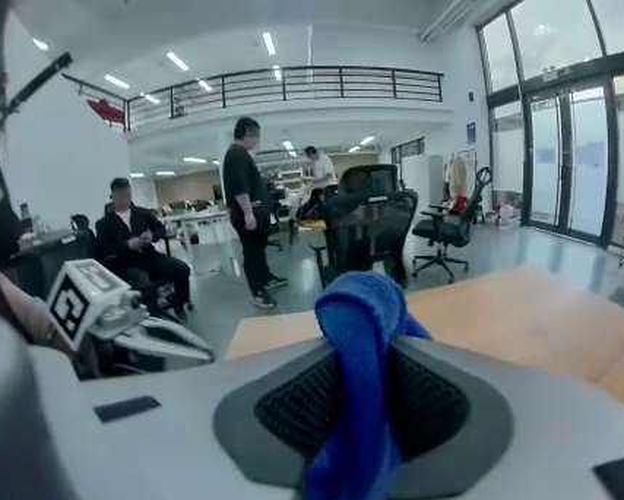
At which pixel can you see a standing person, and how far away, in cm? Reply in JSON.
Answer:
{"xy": [247, 205], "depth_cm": 178.9}

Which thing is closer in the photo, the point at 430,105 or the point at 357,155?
the point at 430,105

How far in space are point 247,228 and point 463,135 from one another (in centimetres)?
499.8

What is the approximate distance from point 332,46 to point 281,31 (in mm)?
1379

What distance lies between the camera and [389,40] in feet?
12.516

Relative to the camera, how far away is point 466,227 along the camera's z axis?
1.795 metres

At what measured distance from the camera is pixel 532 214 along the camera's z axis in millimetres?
2710

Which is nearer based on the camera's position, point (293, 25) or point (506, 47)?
point (506, 47)

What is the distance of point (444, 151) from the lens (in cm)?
464.8

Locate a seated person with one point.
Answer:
(135, 243)

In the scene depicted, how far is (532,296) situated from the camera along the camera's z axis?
422 millimetres

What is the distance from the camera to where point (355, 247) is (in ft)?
3.831

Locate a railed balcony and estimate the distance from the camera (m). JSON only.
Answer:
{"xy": [303, 82], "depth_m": 4.209}

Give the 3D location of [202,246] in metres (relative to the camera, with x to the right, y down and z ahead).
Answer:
(-2.377, -0.049, 4.739)

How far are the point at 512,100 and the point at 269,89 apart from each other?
16.746 feet

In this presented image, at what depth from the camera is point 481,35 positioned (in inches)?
100.61

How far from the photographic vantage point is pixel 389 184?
3.282 ft

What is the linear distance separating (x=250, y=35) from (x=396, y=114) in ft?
13.283

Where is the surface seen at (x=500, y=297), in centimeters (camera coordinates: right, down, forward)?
(50.8, 14.7, 46.7)

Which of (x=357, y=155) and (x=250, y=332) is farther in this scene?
(x=357, y=155)
